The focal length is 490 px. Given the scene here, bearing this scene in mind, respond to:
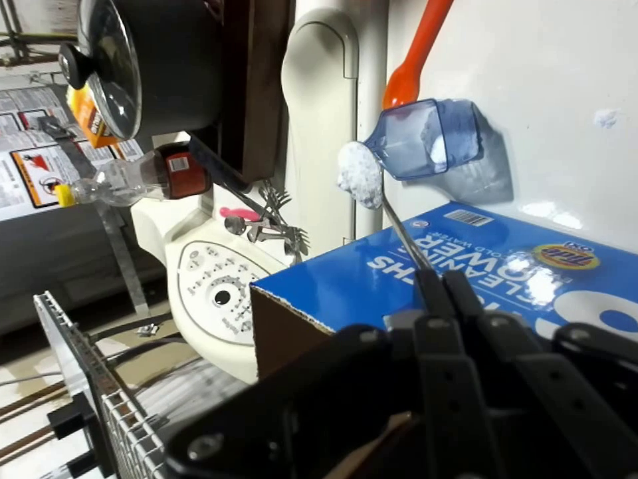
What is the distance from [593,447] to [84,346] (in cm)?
78.0

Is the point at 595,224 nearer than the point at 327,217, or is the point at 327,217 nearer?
the point at 595,224

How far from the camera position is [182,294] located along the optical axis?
841 millimetres

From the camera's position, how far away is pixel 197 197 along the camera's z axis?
0.977 meters

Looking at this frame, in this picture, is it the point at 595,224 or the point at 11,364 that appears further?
the point at 11,364

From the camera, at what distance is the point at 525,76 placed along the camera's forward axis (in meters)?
0.401

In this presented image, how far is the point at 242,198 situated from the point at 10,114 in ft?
3.822

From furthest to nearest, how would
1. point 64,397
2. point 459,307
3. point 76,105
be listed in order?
point 64,397
point 76,105
point 459,307

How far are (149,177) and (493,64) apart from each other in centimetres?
64.1

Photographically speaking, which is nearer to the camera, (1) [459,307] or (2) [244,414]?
(2) [244,414]

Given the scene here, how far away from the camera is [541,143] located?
0.405m

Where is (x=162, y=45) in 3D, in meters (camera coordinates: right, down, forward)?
(-0.180, -0.225, 0.584)

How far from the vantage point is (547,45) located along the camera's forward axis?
1.246 ft

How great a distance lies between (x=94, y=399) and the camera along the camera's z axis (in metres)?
0.644

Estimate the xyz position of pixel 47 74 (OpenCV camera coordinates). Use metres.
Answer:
(-0.996, -0.609, 1.886)

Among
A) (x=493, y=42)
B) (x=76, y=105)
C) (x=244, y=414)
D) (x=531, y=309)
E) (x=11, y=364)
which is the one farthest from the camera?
(x=11, y=364)

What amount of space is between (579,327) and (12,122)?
5.893 feet

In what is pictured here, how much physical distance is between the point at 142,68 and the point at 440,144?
0.365 meters

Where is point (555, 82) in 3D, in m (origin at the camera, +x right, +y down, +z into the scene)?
(0.191, -0.127, 0.382)

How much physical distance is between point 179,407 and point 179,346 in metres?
0.184

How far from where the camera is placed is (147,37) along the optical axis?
1.880ft

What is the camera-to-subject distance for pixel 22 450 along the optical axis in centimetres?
96.6

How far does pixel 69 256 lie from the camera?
3.958 feet
